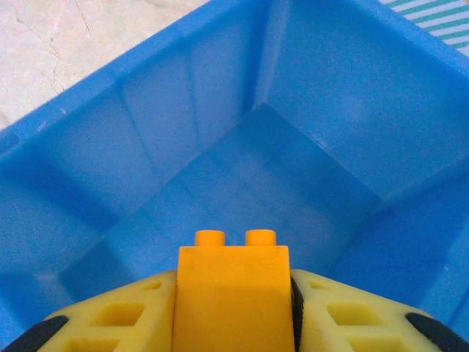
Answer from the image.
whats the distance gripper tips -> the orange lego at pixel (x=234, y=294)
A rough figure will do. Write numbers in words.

Two centimetres

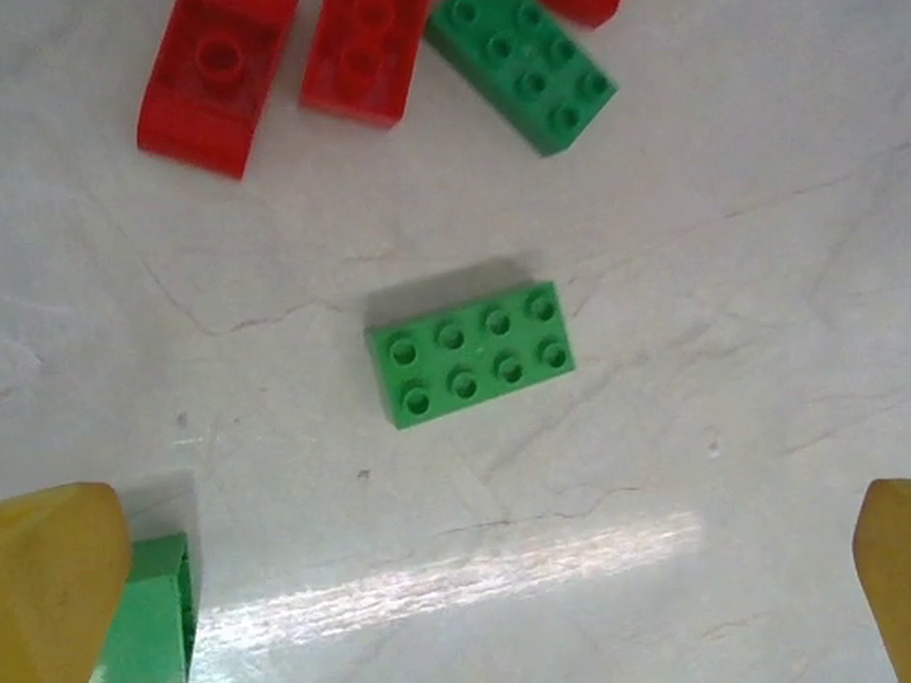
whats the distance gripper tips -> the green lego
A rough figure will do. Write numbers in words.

Fifteen centimetres

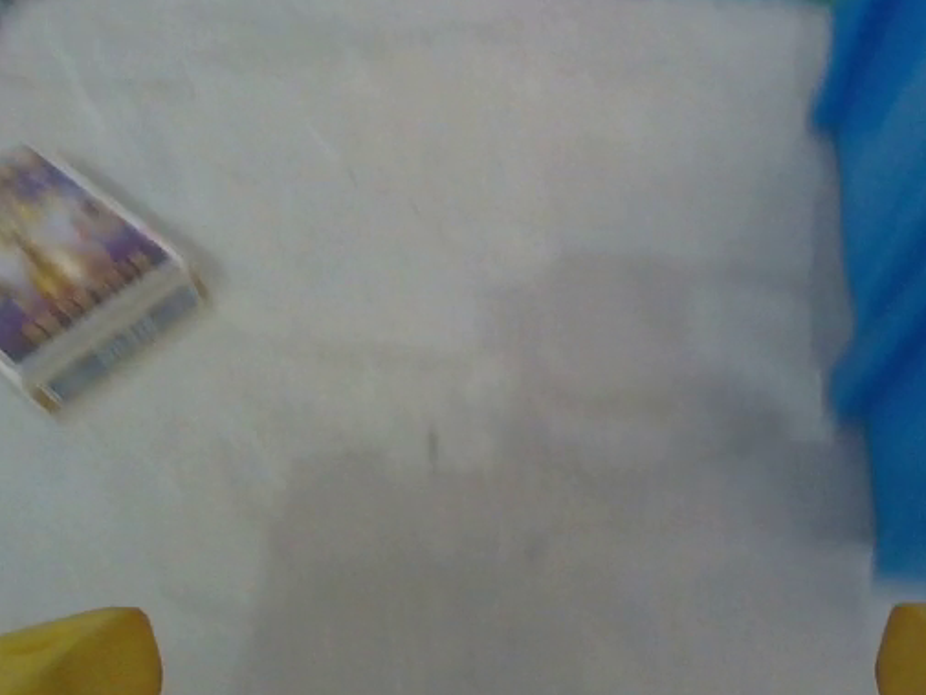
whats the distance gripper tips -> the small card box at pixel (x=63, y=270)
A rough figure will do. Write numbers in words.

Twenty centimetres

